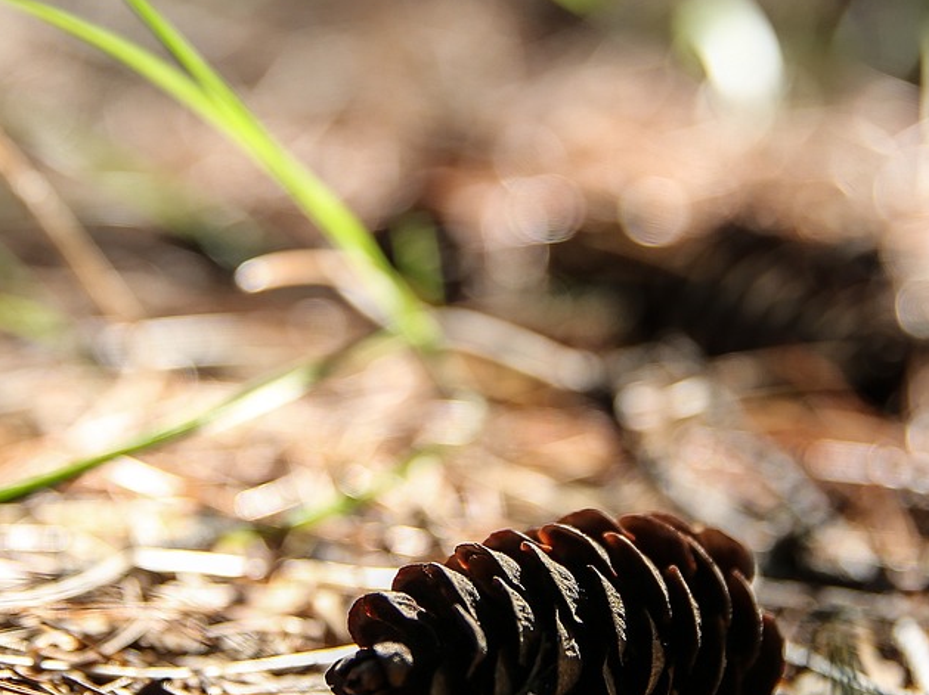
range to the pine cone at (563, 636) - 15.4 centimetres
